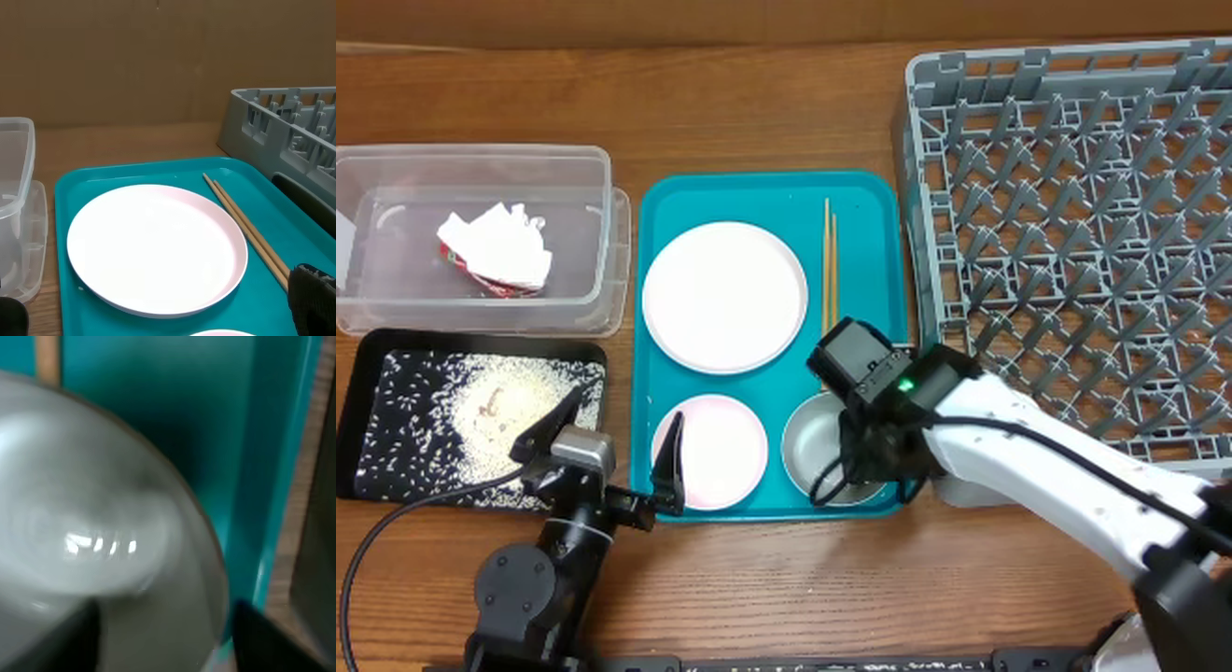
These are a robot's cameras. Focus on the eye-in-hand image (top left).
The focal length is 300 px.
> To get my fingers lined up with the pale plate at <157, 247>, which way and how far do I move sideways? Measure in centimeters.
1.3 cm right
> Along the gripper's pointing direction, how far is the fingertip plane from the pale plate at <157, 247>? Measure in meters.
~0.188 m
